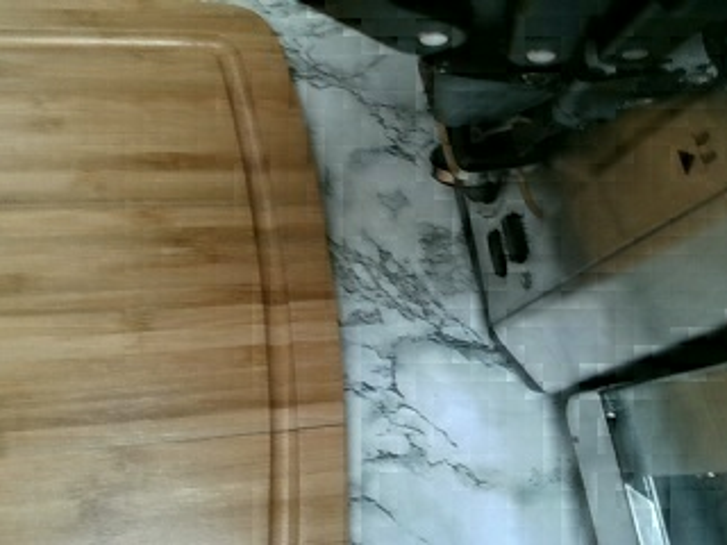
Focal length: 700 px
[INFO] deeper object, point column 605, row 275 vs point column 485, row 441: point column 485, row 441
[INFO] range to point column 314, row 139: 289 mm
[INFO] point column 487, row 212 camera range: 242 mm
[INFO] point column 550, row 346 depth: 224 mm
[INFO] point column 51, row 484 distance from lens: 220 mm
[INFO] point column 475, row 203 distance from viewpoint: 248 mm
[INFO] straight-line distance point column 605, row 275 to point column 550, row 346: 47 mm
